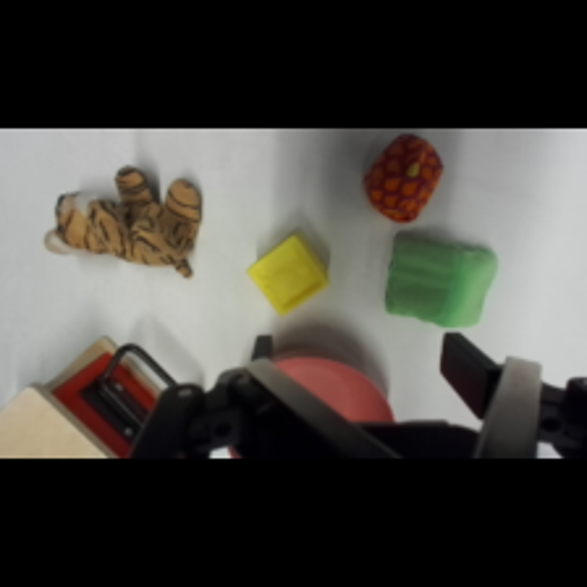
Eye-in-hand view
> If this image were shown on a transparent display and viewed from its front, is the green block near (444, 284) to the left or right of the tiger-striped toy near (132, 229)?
Right.
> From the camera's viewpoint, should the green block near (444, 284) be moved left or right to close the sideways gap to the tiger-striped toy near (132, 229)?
Left.
